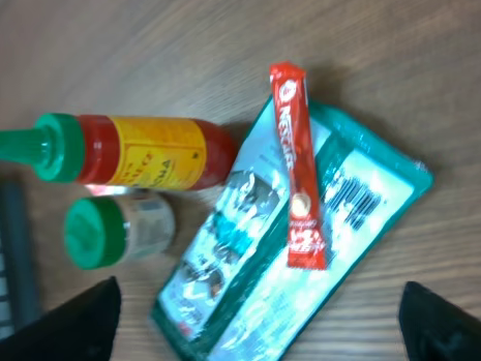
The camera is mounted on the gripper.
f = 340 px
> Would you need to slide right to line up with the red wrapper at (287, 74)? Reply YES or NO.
YES
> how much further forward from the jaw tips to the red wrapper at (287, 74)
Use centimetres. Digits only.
17.6
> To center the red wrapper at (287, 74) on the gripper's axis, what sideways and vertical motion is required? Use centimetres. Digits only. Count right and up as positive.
1.9, 3.6
